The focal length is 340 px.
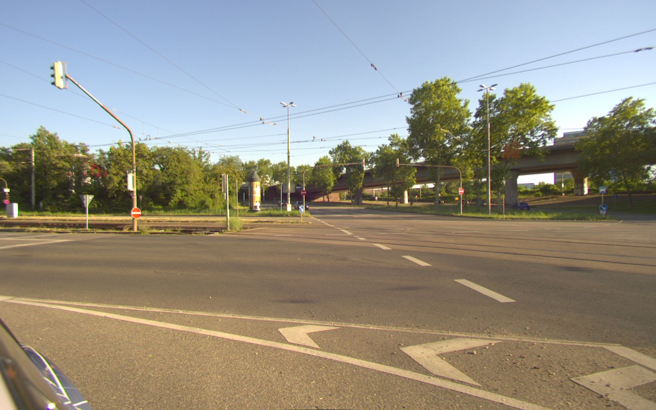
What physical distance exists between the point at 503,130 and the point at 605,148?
24226 mm

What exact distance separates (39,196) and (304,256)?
2832 inches

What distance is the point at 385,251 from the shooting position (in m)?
10.4

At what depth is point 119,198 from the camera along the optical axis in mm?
54373

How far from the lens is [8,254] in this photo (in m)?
10.7

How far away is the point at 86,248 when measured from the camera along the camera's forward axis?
12.1 metres

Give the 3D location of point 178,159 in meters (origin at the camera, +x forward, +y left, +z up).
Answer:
(56.57, 23.89, 7.12)

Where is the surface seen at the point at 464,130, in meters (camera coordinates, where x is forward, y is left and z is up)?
(54.23, -22.44, 11.36)

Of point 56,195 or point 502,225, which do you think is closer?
point 502,225

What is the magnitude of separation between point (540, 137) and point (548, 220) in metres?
17.0

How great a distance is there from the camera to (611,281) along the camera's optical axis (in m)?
6.07

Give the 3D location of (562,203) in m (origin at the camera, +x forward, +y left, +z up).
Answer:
(77.03, -54.17, 0.12)

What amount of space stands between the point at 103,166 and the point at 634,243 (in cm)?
7064

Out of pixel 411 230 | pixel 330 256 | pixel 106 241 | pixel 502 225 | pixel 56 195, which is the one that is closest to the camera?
pixel 330 256

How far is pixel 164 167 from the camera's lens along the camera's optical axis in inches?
2246

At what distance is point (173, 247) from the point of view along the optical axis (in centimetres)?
1214

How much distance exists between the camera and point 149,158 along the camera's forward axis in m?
57.1

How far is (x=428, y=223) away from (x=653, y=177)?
5096 cm

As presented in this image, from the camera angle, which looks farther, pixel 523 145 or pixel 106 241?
pixel 523 145

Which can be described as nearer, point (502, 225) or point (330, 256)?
point (330, 256)

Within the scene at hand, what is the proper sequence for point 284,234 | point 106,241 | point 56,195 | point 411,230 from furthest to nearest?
point 56,195, point 411,230, point 284,234, point 106,241

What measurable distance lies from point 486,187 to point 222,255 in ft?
145

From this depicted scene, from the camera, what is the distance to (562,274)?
6875mm
